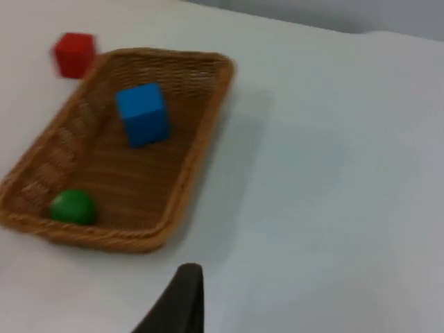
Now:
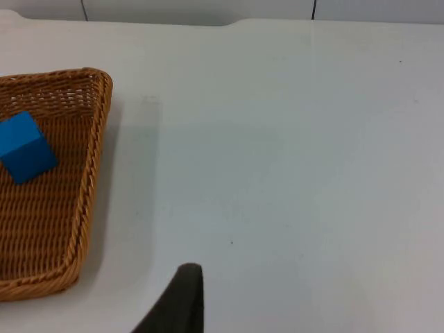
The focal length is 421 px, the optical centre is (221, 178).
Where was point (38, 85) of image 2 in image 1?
[169, 61]
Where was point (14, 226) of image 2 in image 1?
[122, 184]
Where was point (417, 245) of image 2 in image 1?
out of view
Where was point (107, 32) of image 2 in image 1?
[240, 22]
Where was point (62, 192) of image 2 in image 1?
[167, 163]
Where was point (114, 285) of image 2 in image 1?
[195, 259]
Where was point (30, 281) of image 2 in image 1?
[126, 235]
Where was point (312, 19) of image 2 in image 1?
out of view
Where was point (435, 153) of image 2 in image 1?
out of view
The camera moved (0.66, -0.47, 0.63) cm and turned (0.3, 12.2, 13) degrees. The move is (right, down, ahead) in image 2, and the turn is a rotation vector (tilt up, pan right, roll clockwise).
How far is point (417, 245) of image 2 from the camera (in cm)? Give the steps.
In image 1: out of view, so can't triangulate
Depth by eye ≈ 43.7 cm
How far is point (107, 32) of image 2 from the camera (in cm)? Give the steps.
In image 1: (240, 22)
Lens distortion: small
With the camera's turn undone = (240, 22) rotated by (-0.3, -12.2, -13) degrees = (114, 31)
Parallax in x = 114 - 107 = 7 px, too small to triangulate
Depth by eye ≈ 70.7 cm
